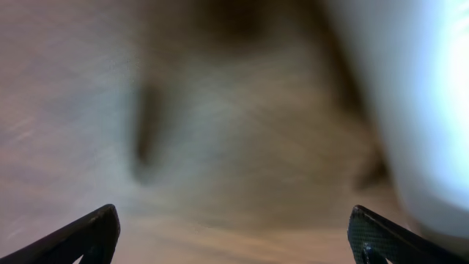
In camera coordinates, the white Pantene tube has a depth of 7 cm.
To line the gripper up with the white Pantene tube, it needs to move 5 cm to the right.
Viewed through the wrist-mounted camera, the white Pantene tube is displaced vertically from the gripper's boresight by 7 cm up.
